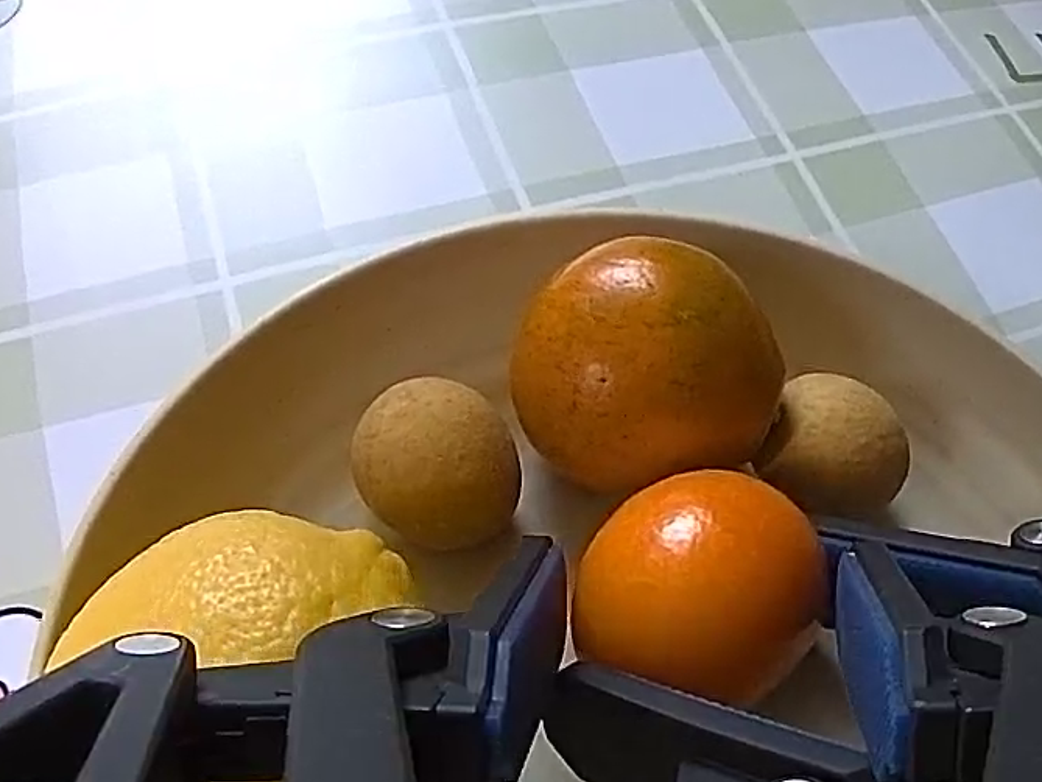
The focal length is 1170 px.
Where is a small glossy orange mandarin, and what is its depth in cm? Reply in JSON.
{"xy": [700, 586], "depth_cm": 14.6}
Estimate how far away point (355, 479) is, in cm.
18.1
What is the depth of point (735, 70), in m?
0.28
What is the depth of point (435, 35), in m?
0.27
